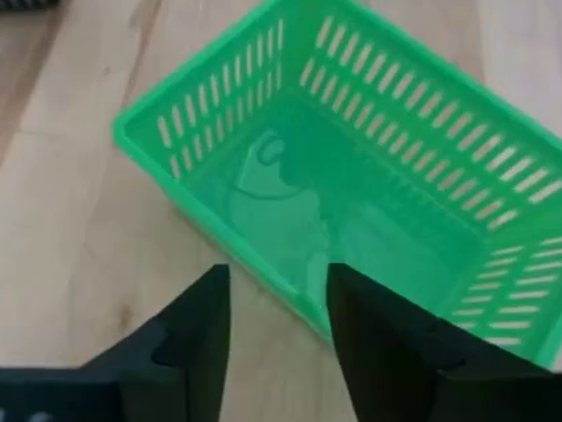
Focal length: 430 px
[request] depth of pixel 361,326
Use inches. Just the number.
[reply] 3.3
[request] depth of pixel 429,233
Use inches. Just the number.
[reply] 8.0
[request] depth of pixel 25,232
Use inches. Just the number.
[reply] 6.7
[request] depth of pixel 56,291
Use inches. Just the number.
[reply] 6.4
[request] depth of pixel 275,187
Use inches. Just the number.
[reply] 7.8
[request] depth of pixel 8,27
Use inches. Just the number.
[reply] 8.2
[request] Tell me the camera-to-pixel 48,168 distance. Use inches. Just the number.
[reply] 7.2
